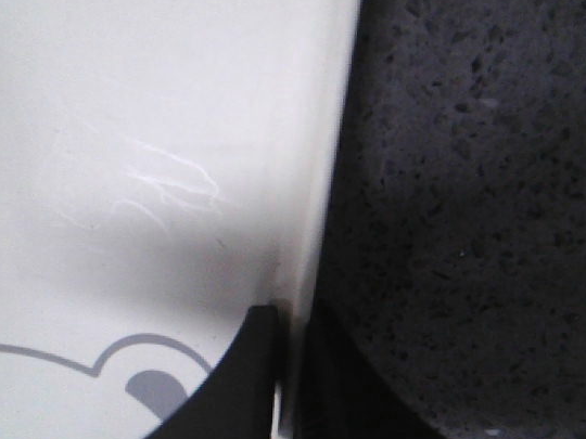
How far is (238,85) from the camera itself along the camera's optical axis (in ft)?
0.37

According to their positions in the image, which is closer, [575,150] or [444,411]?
[575,150]

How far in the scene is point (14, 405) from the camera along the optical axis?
15.0cm

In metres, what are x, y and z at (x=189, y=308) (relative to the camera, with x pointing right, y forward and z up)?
(-0.025, 0.131, -0.022)

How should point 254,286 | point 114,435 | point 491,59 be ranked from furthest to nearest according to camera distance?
point 114,435, point 254,286, point 491,59

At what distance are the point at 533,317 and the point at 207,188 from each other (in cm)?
7.7

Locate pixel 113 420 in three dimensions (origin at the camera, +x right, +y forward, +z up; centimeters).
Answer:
(-4.8, 14.5, -5.4)

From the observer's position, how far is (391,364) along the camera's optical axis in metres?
0.13

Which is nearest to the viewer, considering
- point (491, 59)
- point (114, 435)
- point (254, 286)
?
point (491, 59)

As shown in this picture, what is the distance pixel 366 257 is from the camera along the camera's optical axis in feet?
0.40

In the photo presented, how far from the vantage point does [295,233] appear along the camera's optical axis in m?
0.12

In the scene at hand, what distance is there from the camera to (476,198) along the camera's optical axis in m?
0.11

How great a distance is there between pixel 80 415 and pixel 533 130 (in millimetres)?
133

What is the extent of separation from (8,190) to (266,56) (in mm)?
72

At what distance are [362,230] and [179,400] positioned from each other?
66 mm

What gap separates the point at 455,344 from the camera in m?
0.12

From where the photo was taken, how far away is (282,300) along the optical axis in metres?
0.13

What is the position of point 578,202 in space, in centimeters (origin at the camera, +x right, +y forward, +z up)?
(5.8, 11.0, 0.4)

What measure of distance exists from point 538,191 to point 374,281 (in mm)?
39

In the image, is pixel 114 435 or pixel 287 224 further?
pixel 114 435

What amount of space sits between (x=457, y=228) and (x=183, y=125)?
6.4 cm

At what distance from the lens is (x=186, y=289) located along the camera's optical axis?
0.13 m

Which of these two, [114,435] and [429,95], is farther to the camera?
[114,435]
